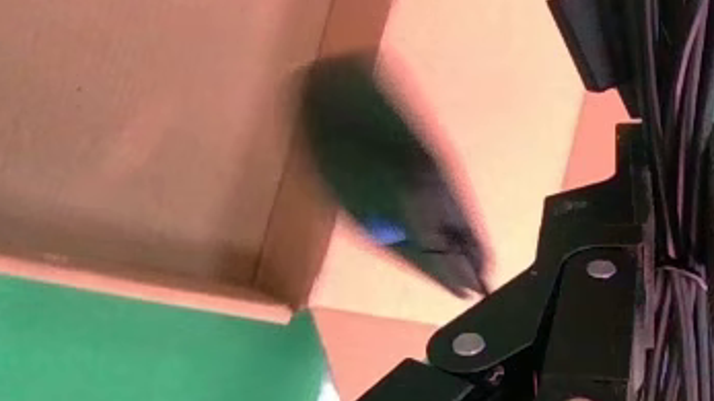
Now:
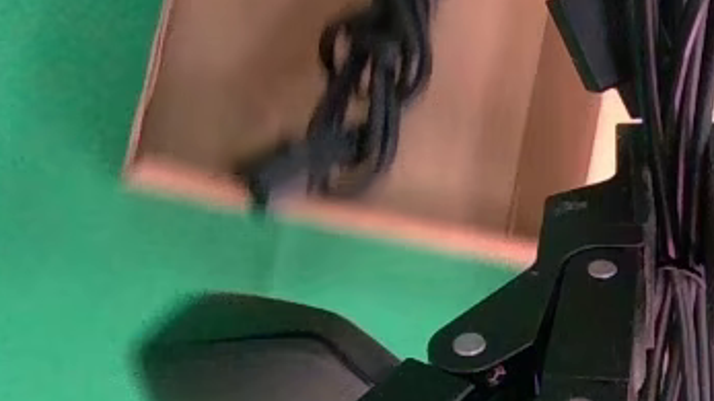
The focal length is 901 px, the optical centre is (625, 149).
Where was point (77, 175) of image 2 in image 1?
out of view
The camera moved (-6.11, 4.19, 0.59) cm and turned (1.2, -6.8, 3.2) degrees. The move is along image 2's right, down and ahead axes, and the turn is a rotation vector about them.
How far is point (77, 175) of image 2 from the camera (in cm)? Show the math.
Same point in image 1: out of view, so can't triangulate
Depth ~ 33.9 cm
